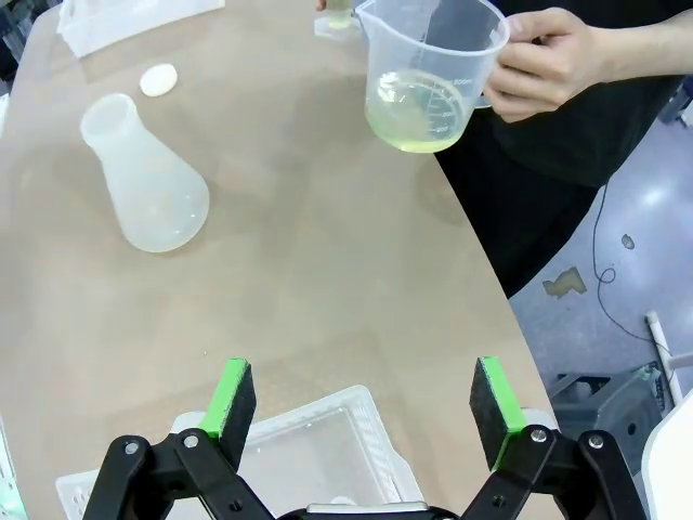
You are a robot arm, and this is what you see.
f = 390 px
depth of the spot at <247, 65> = 19 in
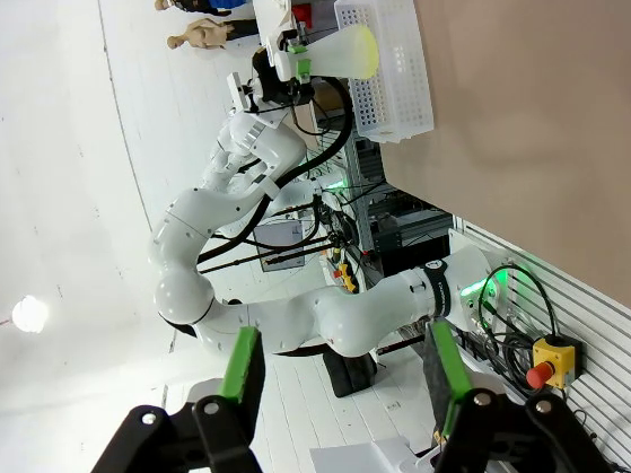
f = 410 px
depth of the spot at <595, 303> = 21 in
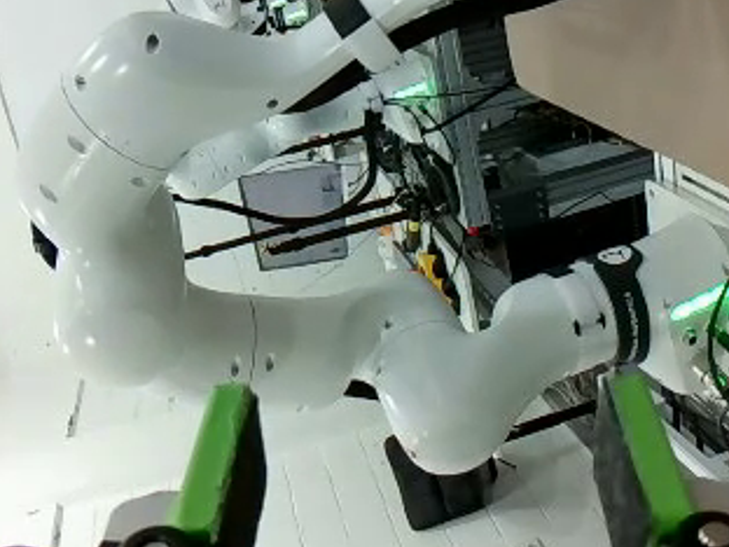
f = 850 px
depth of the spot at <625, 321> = 32 in
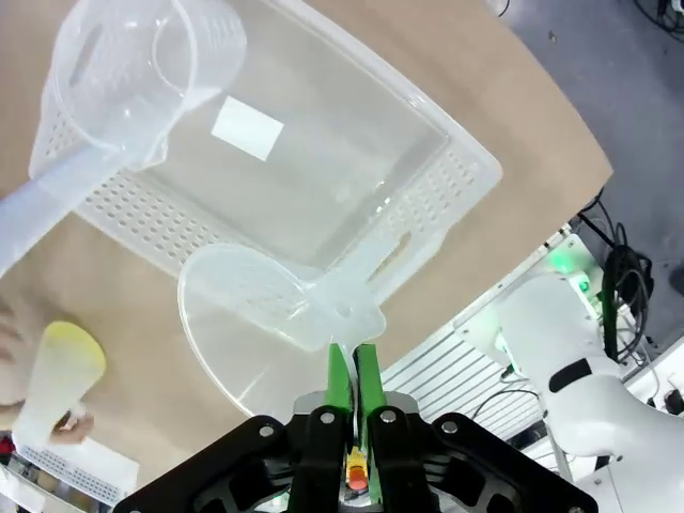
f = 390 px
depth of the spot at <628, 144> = 41 in
